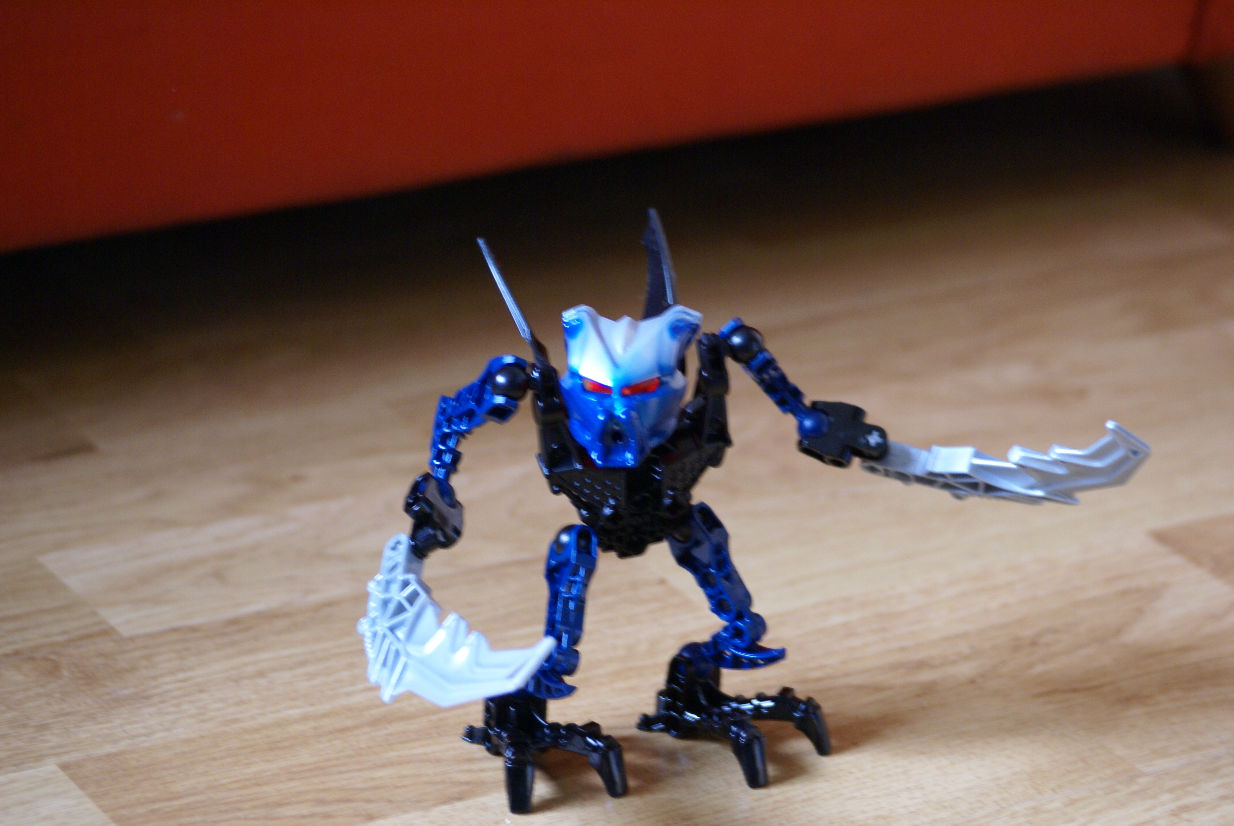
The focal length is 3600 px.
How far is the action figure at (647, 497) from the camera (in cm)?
100.4
